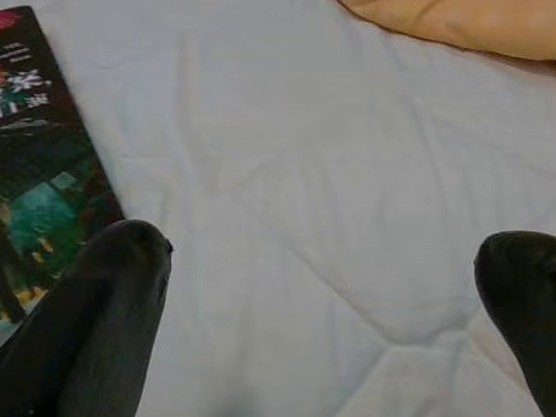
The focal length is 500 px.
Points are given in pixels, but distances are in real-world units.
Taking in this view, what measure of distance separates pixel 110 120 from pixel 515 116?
212mm

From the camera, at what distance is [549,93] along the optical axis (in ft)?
0.882

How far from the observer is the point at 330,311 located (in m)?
0.196

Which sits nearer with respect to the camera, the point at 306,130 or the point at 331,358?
the point at 331,358

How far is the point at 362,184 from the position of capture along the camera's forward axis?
0.230m

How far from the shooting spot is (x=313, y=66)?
29.5 cm

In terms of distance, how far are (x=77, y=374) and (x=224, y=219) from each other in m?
0.157

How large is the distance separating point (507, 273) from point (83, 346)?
7.2 cm

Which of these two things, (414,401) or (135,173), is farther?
(135,173)

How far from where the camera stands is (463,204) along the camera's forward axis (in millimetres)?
223

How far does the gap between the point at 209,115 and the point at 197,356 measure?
131 mm

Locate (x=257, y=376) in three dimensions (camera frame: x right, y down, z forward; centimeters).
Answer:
(-0.8, 6.2, 18.4)

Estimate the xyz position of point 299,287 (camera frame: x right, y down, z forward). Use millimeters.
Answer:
(9, 32, 200)

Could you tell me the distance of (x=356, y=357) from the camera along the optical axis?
0.619 ft

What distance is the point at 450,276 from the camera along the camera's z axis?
8.03 inches

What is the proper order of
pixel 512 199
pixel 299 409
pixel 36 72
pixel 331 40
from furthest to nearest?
pixel 331 40 > pixel 36 72 > pixel 512 199 > pixel 299 409

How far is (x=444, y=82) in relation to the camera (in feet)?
0.915

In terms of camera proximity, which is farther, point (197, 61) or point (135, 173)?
point (197, 61)

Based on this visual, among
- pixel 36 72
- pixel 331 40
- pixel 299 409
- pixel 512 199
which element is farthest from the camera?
pixel 331 40

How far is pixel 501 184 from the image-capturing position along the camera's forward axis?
22.9cm

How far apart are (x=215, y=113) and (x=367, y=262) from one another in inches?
4.63

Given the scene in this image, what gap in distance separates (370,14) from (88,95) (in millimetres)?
189

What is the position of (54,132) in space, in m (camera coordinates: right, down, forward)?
(-0.105, -0.035, 0.236)
